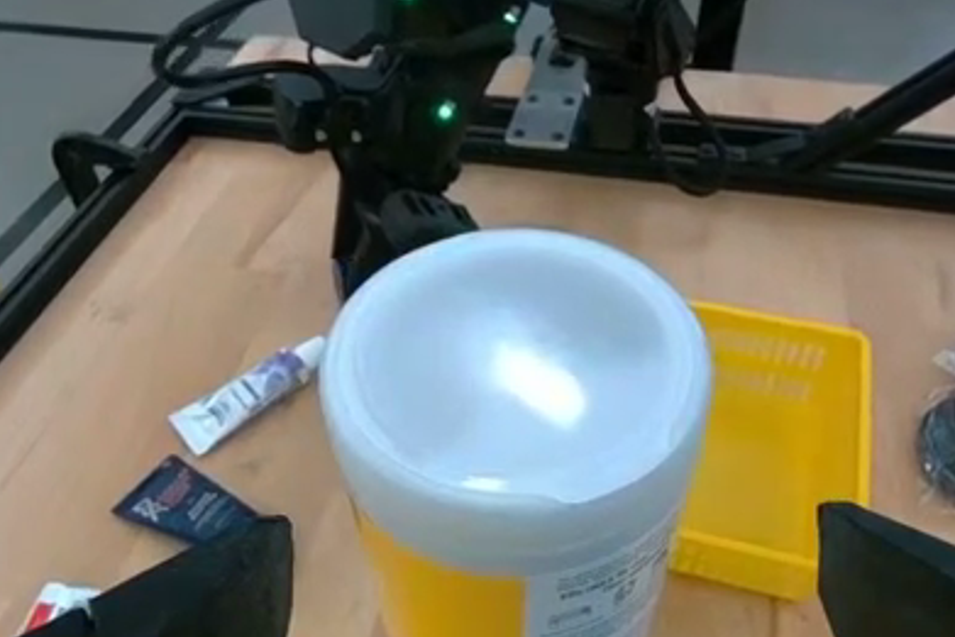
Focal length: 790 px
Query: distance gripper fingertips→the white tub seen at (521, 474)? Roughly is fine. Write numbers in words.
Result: seventy-seven millimetres
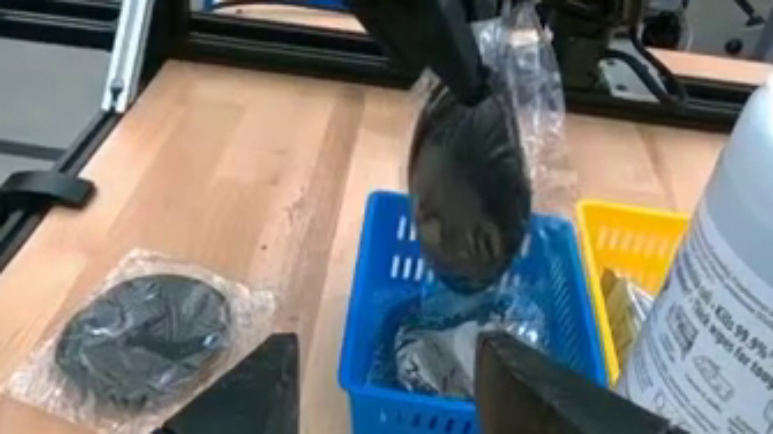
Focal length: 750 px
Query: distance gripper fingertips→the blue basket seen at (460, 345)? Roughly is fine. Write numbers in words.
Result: two hundred twenty-seven millimetres
